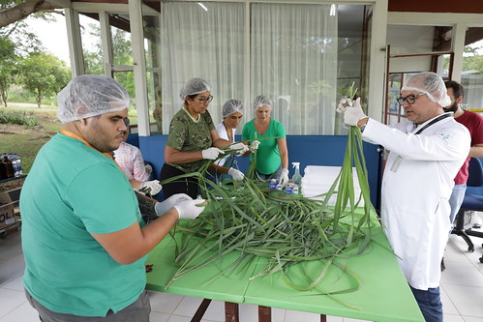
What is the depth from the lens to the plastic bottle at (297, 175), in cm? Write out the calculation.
Opposite edges: (298, 162), (297, 185)
Real size parallel to the image plane ≈ 19.0 cm
Apparent size = sqrt((298 - 297)^2 + (185 - 162)^2) = 23 px
Focal length ≈ 300 px
Depth = focal length * real size / apparent size = 300 * 19.0 / 23 = 247.8 cm
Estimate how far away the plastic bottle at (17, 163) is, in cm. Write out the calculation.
Opposite edges: (14, 153), (18, 176)
Real size parallel to the image plane ≈ 26.2 cm
Apparent size = sqrt((18 - 14)^2 + (176 - 153)^2) = 23 px
Depth = focal length * real size / apparent size = 300 * 26.2 / 23 = 341.7 cm
